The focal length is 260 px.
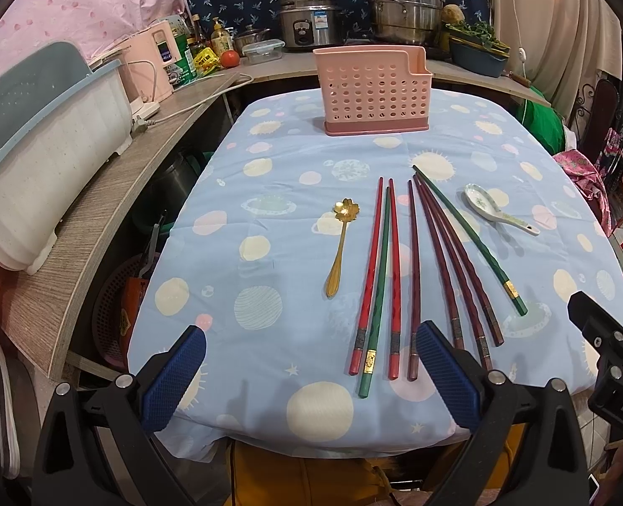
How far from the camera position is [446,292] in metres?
0.215

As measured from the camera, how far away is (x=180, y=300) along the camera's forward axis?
24.8 cm

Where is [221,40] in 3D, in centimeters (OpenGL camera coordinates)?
(-37.8, 89.4, -75.5)

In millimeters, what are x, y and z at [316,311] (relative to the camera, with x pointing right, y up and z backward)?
(5, -52, -226)

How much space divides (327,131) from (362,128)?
0.060 meters

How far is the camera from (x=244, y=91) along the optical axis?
0.716 metres

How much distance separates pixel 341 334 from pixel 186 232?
23.3 cm

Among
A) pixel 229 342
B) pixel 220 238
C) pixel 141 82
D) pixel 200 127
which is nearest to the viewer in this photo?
pixel 229 342

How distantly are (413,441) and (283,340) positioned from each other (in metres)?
0.142

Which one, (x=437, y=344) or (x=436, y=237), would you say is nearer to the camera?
(x=437, y=344)

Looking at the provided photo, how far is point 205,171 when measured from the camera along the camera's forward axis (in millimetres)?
390

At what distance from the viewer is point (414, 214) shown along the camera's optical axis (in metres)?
0.273

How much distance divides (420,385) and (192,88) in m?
0.804

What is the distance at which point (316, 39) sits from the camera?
702 millimetres

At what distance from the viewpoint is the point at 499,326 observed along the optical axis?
18.3 centimetres

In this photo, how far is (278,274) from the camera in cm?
25.4

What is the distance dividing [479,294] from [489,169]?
0.221 metres

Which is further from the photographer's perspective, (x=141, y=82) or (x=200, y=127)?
(x=200, y=127)

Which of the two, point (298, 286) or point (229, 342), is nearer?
point (229, 342)

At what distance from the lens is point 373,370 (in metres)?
0.188

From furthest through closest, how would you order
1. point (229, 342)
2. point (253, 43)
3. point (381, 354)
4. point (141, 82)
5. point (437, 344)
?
point (253, 43), point (141, 82), point (229, 342), point (381, 354), point (437, 344)

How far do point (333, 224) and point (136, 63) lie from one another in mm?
684

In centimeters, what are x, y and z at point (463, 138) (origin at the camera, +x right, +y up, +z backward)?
(26.4, 19.7, -35.9)
